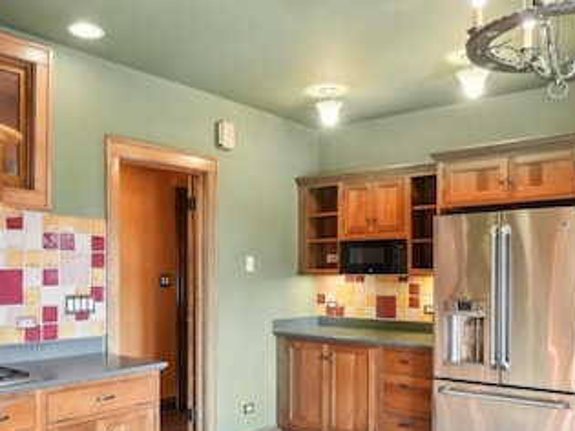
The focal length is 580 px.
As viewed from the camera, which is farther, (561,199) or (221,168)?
(221,168)

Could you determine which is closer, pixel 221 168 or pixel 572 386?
pixel 572 386

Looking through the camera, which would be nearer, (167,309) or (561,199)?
(561,199)

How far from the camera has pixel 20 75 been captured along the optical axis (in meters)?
3.09

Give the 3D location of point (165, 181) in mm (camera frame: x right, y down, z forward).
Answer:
(-1162, -304, 5554)

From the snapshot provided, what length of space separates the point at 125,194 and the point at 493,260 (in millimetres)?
3195

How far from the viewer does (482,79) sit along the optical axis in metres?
3.50

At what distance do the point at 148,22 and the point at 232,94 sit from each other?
1275 millimetres

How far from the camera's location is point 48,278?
321 cm

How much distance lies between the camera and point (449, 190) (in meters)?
4.00

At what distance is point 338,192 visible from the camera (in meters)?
4.93

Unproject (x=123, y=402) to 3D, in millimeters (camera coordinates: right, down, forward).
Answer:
(-828, 944, 2838)

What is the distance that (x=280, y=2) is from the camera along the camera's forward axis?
2899 millimetres

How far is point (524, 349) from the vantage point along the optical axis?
345 cm

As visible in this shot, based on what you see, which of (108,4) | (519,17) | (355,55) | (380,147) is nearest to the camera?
(519,17)

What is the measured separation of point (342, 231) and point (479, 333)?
1556 mm

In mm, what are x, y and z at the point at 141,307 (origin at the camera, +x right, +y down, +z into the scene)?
(-1340, 854, 5254)

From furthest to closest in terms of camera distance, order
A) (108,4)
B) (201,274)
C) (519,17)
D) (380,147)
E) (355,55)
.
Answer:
1. (380,147)
2. (201,274)
3. (355,55)
4. (108,4)
5. (519,17)

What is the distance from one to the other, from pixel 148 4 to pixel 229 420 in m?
2.91

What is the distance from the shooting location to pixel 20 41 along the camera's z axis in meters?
3.03

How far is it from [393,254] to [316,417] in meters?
1.42

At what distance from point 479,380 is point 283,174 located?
233 cm

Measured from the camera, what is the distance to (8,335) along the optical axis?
9.81ft
